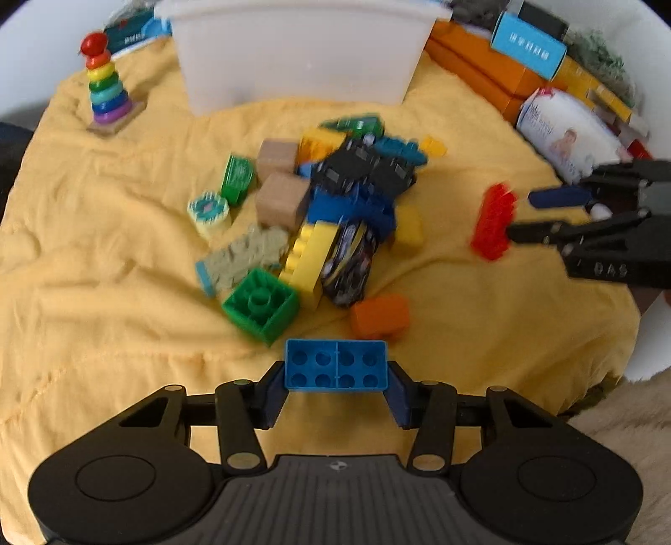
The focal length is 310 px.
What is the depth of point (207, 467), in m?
0.06
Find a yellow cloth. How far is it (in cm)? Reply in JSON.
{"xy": [105, 313], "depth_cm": 16.1}
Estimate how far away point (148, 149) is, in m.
0.22
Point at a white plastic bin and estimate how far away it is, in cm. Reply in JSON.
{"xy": [241, 52], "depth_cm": 20.4}
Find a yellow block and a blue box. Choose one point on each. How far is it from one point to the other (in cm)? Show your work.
Yellow block: at (308, 254), depth ~ 17.8 cm
Blue box: at (315, 366), depth ~ 12.7 cm
Gap across the image ~ 5.3 cm
Depth gap = 17.8 - 12.7 = 5.1 cm
Total distance = sqrt(gap across the image**2 + depth gap**2) = sqrt(5.3**2 + 5.1**2) = 7.4 cm
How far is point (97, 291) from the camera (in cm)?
16.4
